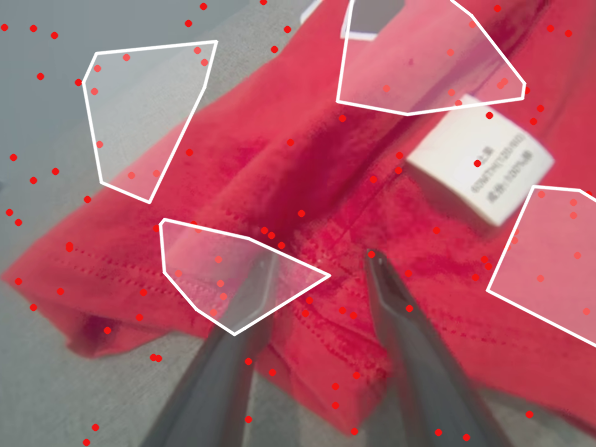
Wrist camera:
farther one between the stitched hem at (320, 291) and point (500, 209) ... The stitched hem at (320, 291).
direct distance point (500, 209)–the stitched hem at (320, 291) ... 6cm.
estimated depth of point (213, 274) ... 10cm.
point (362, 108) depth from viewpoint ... 9cm.
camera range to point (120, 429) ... 11cm.
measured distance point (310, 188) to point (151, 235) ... 6cm.
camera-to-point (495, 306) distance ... 8cm.
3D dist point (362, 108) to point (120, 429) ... 13cm.
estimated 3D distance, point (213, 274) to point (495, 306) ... 8cm.
